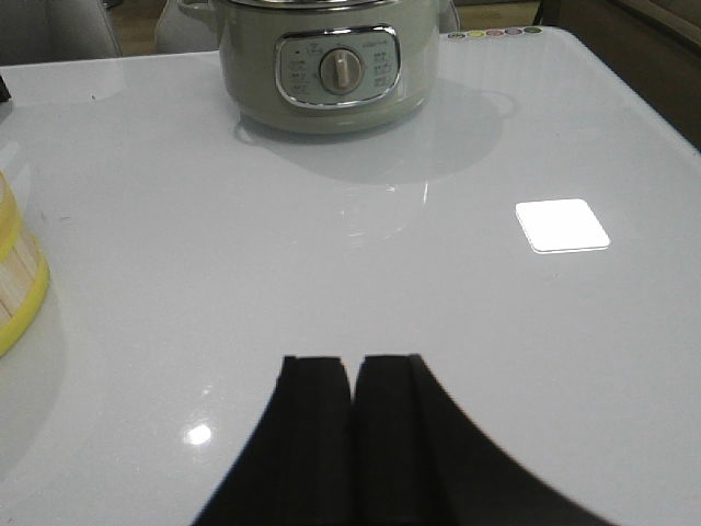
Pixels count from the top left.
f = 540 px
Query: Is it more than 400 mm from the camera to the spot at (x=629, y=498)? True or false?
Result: false
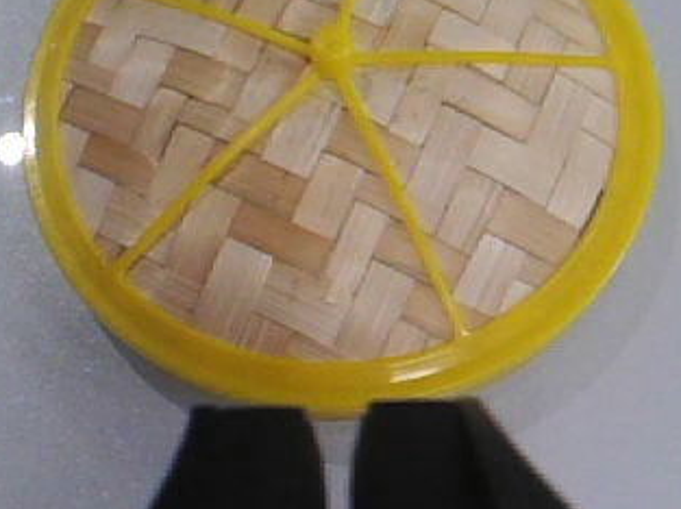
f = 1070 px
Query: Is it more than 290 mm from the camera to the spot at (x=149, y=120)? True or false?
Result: true
